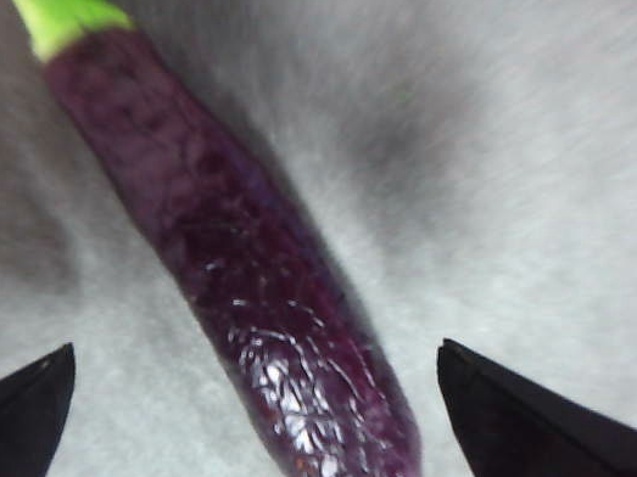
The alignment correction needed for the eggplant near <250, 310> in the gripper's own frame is 0.2 cm to the left and 1.5 cm up.
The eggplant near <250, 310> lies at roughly 12.5 cm from the camera.
